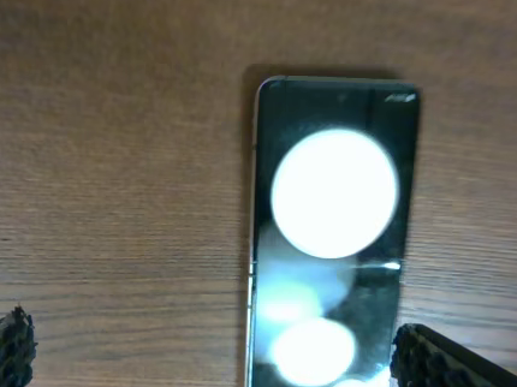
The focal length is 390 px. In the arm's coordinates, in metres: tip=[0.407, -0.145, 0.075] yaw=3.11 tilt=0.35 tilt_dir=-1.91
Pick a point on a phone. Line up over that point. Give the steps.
Phone: pixel (334, 124)
Going straight down, the gripper lands at: (200, 257)
Offset right in the image ≈ 0.055 m
Offset up in the image ≈ 0.058 m
Image right, in the arm's axes = (cos(yaw), sin(yaw)) = (cos(3.11), sin(3.11)) = (-1.000, 0.032)
Image up, in the arm's axes = (-sin(yaw), cos(yaw)) = (-0.032, -1.000)
Move = offset right · image right + offset up · image up = 0.055 · (-1.000, 0.032) + 0.058 · (-0.032, -1.000) = (-0.057, -0.056) m
New position = tip + move = (0.407, -0.145) + (-0.057, -0.056) = (0.350, -0.201) m
Length of the move = √((-0.057)² + (-0.056)²) = 0.080 m
Lined up before the move (within 0.02 m)? 0.080 ≥ 0.02, so no
